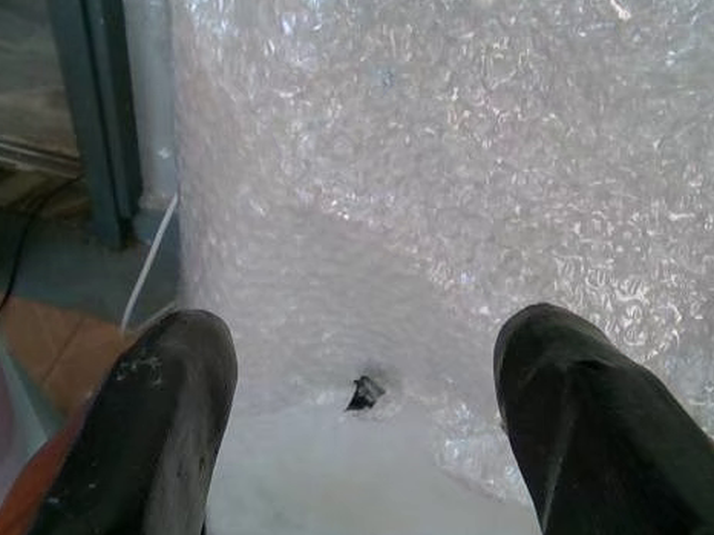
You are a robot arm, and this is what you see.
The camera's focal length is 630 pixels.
depth margin the point at x=389, y=163 over the point at x=690, y=59 - 42 mm
depth margin the point at x=69, y=373 over the point at x=183, y=0 - 665 mm
depth at the point at x=259, y=72 - 228 mm
the point at x=529, y=51 camera range - 202 mm
the point at x=688, y=169 observed depth - 207 mm
the point at x=183, y=0 / the point at x=69, y=373 distance - 800 mm
distance from the point at x=690, y=59 to the point at x=688, y=169 - 35 mm
dist the point at x=529, y=51 to the point at x=259, y=72 - 93 mm
